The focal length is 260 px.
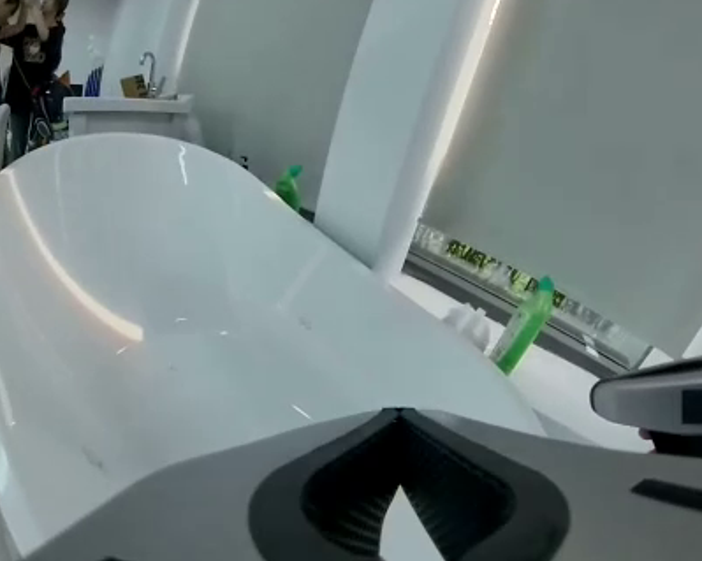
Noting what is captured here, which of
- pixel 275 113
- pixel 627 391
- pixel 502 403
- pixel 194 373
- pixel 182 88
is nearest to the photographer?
pixel 627 391

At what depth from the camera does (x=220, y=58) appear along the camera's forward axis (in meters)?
1.01

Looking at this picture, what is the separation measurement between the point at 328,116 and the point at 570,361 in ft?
3.45

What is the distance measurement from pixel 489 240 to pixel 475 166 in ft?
0.60

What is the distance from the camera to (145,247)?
70.0cm

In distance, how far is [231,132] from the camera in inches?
41.84

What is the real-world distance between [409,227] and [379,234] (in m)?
0.13

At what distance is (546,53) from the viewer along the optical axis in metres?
0.38

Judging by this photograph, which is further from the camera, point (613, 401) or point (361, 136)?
point (361, 136)

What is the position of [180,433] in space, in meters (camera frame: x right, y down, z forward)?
(-0.408, 0.351, 0.530)

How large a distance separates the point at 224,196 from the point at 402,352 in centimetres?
65.5

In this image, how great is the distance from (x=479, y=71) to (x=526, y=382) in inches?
28.98

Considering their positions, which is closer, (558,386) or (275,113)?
(558,386)

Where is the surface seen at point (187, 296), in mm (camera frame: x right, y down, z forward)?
(-507, 48, 776)

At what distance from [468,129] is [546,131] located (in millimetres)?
178

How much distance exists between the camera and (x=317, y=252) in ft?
1.97

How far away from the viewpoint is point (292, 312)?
0.67m

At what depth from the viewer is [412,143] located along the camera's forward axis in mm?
482

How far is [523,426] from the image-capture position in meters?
0.31

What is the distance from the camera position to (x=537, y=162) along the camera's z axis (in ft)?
1.53

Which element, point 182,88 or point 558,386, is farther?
point 182,88

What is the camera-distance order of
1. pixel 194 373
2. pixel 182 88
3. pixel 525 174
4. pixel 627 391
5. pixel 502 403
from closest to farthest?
pixel 627 391 → pixel 502 403 → pixel 525 174 → pixel 194 373 → pixel 182 88

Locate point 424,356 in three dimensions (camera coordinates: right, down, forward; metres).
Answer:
(0.134, 0.141, 0.464)
